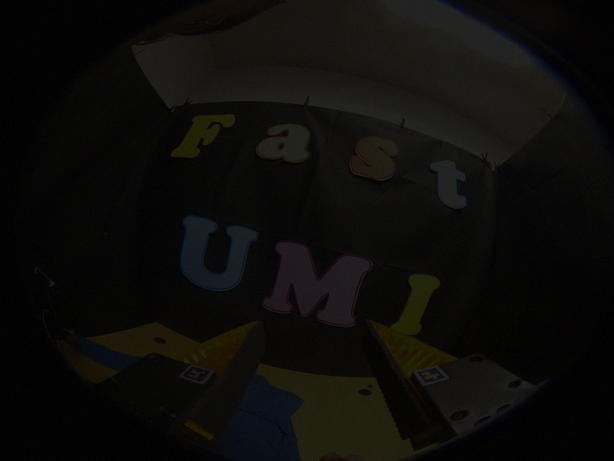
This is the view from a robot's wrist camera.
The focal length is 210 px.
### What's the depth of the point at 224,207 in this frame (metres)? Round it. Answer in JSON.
{"value_m": 0.78}

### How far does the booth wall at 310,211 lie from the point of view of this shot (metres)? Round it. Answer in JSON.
{"value_m": 0.78}

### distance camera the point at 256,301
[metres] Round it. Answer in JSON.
{"value_m": 0.72}

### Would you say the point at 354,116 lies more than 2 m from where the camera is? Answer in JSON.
{"value": false}

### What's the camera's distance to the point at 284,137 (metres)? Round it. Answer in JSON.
{"value_m": 0.87}

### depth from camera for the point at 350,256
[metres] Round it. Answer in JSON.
{"value_m": 0.74}

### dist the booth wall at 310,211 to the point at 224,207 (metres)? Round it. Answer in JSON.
{"value_m": 0.35}

